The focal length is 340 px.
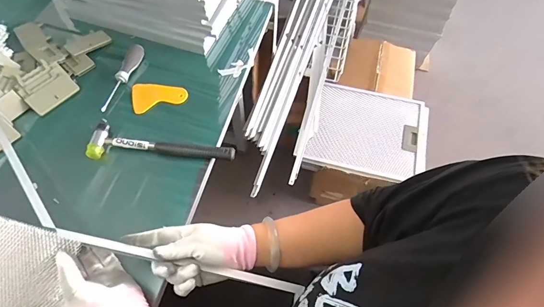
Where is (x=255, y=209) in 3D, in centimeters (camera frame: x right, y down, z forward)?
(-6.1, 20.8, 124.6)

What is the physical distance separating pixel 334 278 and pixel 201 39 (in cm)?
51.8

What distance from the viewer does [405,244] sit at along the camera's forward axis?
298mm

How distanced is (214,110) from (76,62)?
0.31m

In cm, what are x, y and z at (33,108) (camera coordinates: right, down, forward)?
(-43.1, -8.2, 60.1)

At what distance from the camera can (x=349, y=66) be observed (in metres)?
1.17

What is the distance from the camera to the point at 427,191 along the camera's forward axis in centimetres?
32.8

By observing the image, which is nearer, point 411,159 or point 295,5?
point 411,159

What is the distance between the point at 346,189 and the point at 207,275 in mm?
641

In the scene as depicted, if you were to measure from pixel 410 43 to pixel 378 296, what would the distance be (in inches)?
61.50

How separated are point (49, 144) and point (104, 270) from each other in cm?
78.3

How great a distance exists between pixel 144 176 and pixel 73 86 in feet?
1.99

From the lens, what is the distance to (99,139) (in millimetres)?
558

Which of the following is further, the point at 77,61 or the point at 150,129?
the point at 150,129

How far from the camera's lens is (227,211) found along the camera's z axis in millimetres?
1173

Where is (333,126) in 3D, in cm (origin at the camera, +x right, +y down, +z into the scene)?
(17.2, -7.5, 95.5)

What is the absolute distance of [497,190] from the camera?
0.26 m

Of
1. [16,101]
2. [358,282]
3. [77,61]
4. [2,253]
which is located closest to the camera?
[358,282]

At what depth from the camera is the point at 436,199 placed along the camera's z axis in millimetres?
319

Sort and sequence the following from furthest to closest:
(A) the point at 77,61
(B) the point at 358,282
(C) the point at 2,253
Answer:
(A) the point at 77,61 → (C) the point at 2,253 → (B) the point at 358,282

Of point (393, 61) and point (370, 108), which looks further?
point (393, 61)

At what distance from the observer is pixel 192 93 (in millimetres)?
823

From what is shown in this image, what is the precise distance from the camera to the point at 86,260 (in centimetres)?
44.3
